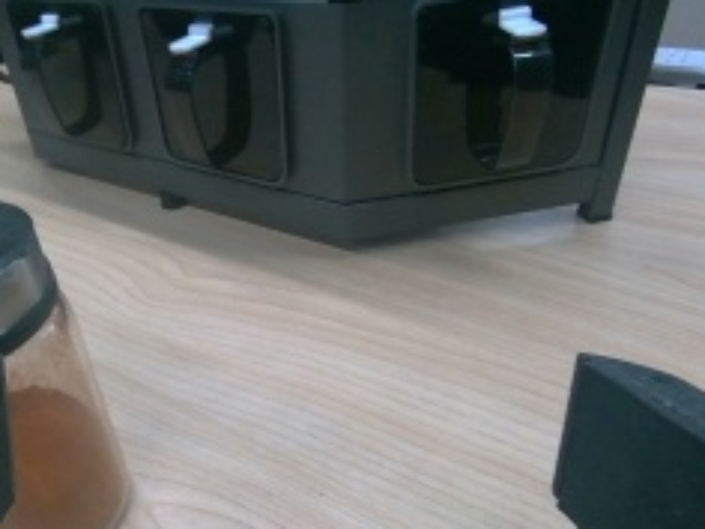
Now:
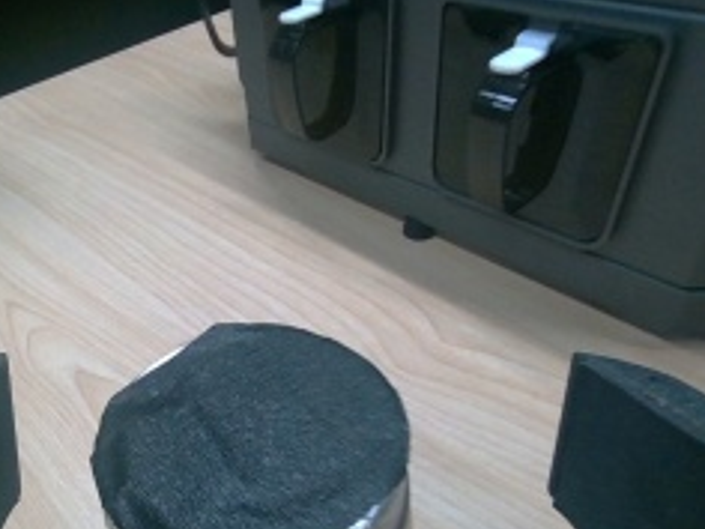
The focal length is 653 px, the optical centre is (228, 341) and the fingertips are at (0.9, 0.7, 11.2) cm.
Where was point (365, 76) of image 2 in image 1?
[103, 80]
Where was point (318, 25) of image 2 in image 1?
[56, 39]
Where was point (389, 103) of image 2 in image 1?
[124, 98]
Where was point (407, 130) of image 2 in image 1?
[143, 118]
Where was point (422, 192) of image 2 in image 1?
[163, 167]
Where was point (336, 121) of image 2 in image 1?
[91, 119]
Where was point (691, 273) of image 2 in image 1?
[344, 191]
